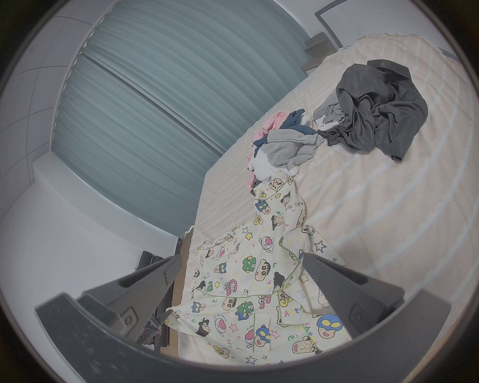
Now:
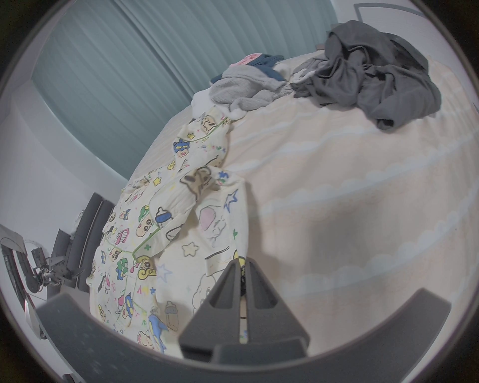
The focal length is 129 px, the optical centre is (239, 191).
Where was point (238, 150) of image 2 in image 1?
[314, 201]
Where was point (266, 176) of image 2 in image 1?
[343, 215]
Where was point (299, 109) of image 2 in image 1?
[339, 158]
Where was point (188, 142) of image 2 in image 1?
[264, 200]
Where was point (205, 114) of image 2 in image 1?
[273, 177]
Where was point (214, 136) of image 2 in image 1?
[288, 193]
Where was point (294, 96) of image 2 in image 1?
[328, 144]
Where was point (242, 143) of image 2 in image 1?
[314, 195]
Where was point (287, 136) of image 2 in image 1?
[343, 184]
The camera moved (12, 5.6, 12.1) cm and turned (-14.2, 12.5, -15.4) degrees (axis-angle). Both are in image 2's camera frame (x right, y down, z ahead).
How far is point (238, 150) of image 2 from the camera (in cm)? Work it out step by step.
Match in image 1: (314, 201)
Lens distortion: too large to triangulate
Depth ≈ 21.5 cm
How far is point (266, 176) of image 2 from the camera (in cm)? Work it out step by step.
Match in image 1: (343, 215)
Lens distortion: too large to triangulate
Depth ≈ 15.7 cm
